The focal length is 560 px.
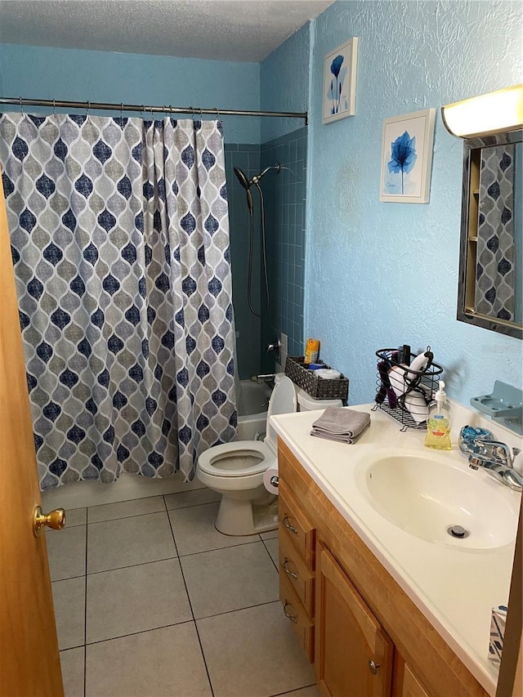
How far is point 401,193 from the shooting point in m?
2.01

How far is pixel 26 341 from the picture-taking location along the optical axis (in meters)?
2.77

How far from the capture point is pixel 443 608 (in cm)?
108

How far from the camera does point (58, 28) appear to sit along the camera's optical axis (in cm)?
276

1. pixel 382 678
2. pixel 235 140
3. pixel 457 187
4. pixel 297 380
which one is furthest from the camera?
pixel 235 140

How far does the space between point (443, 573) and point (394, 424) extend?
80 cm

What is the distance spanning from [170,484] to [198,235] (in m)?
1.40

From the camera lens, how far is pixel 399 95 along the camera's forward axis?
2.01 m

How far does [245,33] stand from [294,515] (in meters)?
2.36

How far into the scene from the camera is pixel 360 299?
7.87ft

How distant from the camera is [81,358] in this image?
9.43 feet

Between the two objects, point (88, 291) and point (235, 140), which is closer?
point (88, 291)

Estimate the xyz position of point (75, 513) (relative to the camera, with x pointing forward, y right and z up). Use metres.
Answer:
(3.02, -1.00, -0.88)

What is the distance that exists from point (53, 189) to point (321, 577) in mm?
2082

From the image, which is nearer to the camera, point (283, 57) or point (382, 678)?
point (382, 678)

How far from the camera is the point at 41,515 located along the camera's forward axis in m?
1.28

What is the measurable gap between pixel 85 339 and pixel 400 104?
72.1 inches

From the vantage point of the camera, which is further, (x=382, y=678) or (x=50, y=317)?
(x=50, y=317)

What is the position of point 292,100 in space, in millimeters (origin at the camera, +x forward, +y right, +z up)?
(2994, 163, 1315)

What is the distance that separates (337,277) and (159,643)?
169cm

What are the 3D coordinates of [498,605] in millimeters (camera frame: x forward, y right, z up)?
(1075, 451, -491)

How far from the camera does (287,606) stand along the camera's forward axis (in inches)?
81.0

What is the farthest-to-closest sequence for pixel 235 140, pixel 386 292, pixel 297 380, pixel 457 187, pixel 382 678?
pixel 235 140, pixel 297 380, pixel 386 292, pixel 457 187, pixel 382 678
